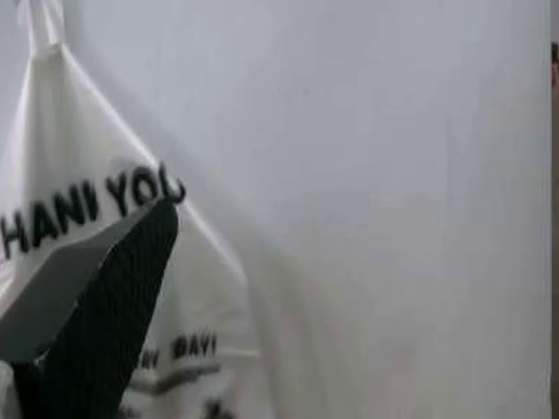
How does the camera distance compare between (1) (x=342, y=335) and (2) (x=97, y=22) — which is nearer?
(2) (x=97, y=22)

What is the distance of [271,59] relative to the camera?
0.47 m

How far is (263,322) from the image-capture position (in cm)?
53.7

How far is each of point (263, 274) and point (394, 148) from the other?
0.18m

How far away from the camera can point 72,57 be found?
0.46m

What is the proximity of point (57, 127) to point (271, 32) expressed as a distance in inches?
8.75

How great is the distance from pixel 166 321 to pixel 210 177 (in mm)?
123

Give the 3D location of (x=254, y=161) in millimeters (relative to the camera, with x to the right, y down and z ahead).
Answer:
(-25, -38, 495)

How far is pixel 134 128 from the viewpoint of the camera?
0.48 metres

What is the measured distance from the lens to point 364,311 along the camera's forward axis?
0.54 m

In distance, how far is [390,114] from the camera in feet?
1.59

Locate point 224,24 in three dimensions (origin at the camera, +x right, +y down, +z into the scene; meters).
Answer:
(-0.053, -0.137, 0.463)

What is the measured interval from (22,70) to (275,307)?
1.033 ft

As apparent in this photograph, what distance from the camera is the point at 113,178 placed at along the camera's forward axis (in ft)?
1.55

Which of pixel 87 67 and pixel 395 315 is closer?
pixel 87 67

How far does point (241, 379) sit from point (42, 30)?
1.065ft

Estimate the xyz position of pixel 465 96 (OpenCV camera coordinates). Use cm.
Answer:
(20.2, -9.2, 48.4)

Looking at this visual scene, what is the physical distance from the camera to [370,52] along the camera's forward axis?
1.545 ft

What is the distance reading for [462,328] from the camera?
1.804 ft

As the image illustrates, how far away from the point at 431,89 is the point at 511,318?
0.24 m
